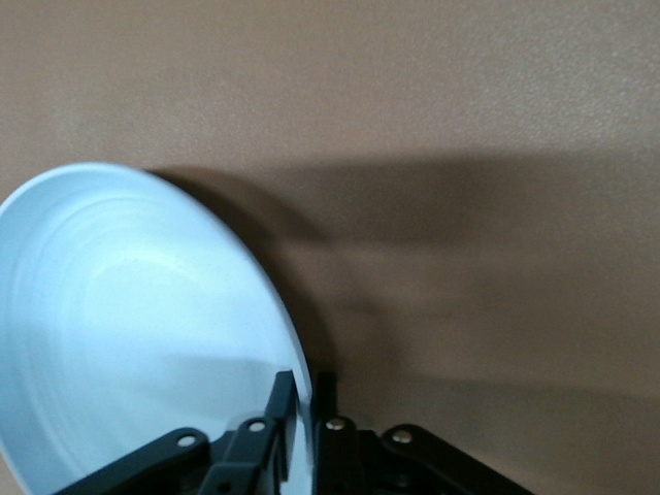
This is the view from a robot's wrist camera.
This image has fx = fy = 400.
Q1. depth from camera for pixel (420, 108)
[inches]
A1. 5.1 inches

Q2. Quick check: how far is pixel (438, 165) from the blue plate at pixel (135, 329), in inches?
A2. 6.2 inches

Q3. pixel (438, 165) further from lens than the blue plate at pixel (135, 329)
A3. no

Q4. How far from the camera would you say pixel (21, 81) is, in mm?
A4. 193 millimeters

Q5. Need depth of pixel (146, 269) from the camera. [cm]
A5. 18.0 centimeters

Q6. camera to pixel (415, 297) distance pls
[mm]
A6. 144 millimeters

